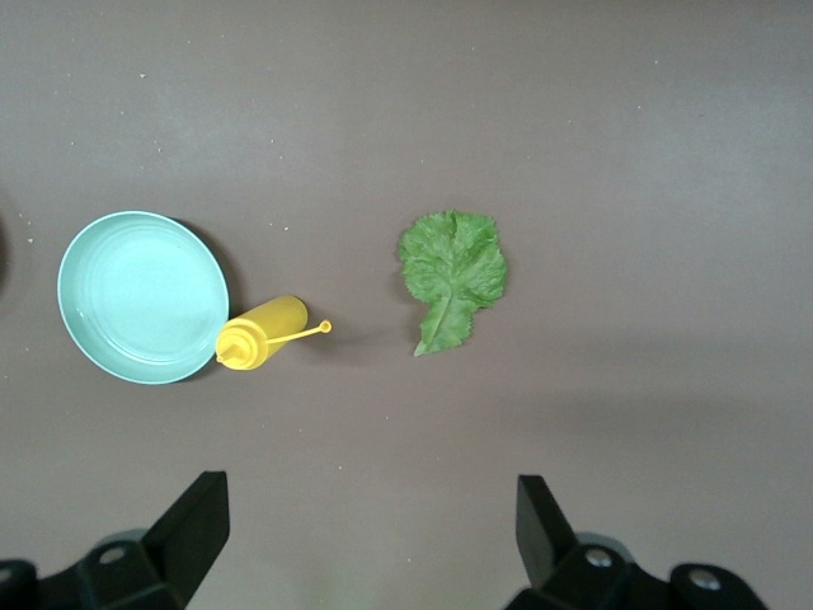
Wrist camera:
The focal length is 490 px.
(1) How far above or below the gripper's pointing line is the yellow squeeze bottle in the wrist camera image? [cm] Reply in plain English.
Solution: Approximately 0.4 cm up.
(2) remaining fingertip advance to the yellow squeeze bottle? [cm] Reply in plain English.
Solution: About 26.9 cm.
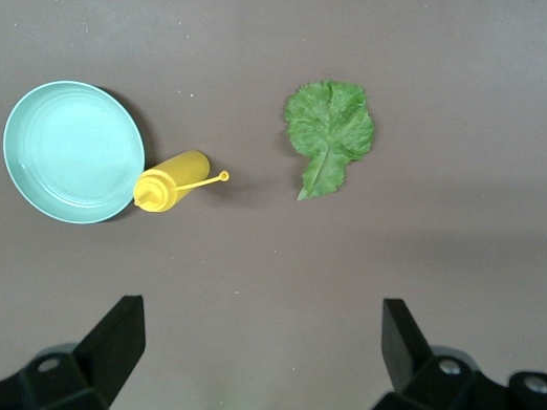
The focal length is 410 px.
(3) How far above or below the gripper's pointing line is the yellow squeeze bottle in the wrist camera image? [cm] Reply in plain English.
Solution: Approximately 0.4 cm up.
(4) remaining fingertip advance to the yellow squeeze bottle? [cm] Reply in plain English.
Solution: About 26.6 cm.
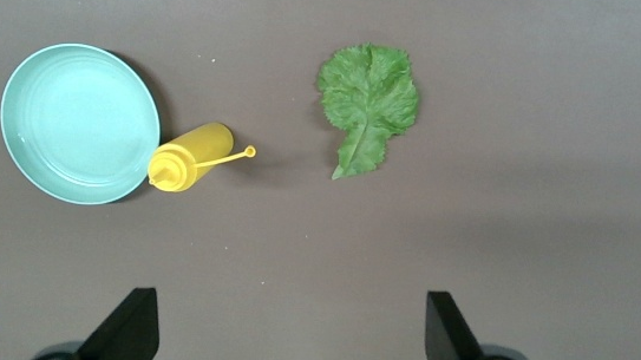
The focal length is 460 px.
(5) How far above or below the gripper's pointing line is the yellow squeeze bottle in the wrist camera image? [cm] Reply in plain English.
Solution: Approximately 0.6 cm up.
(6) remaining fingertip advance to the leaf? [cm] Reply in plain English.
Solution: About 38.3 cm.
